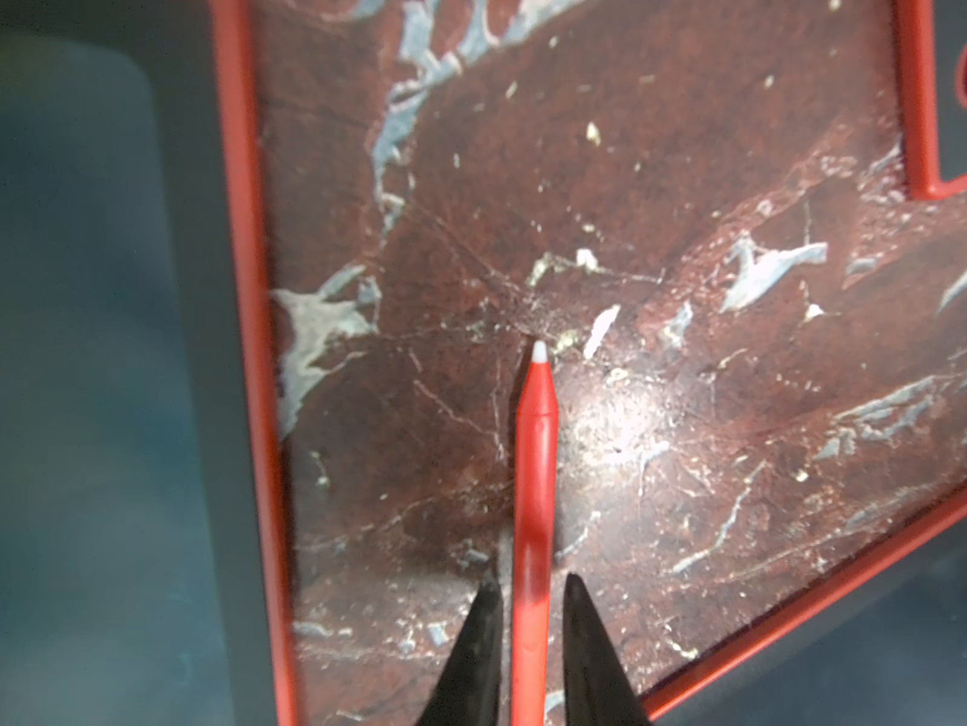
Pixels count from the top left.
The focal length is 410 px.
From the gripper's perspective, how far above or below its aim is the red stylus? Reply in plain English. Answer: The red stylus is 4.2 cm up.
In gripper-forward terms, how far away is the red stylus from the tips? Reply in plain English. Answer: 0.7 cm or so.
